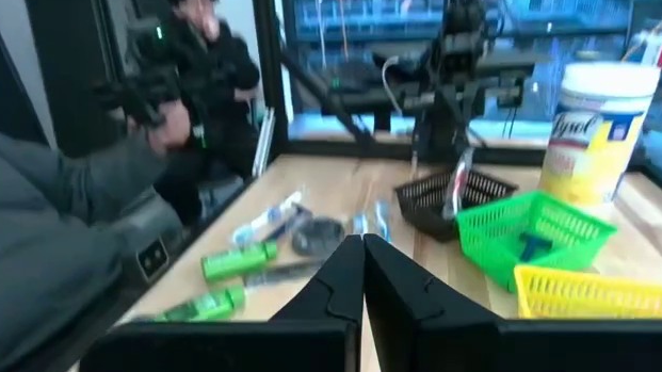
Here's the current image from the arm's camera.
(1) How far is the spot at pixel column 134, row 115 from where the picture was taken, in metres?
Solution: 0.724 metres or so.
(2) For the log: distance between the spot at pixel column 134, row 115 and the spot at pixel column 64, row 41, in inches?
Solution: It comes to 75.6 inches.
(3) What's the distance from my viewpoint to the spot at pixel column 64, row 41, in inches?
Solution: Somewhere near 80.9 inches.
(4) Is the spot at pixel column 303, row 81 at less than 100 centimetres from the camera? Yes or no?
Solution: yes
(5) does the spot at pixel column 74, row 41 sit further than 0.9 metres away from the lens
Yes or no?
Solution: yes
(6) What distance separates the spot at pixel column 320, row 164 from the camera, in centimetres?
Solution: I'd estimate 76.2 centimetres.
